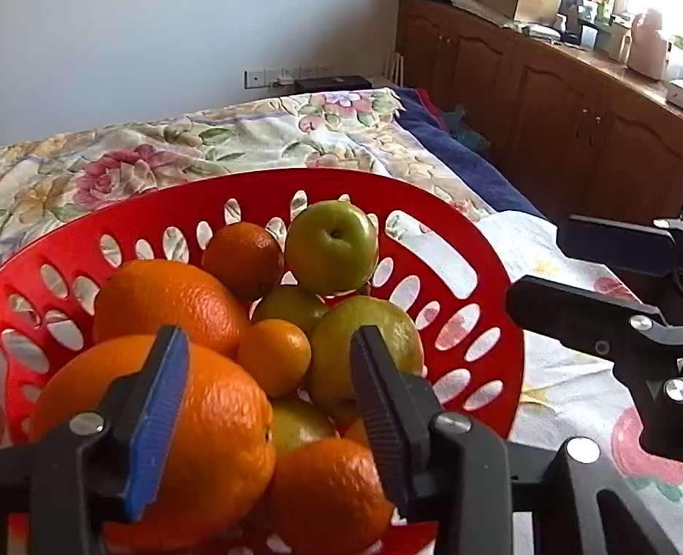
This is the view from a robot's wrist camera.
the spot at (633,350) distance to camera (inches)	4.2
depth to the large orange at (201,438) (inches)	4.6
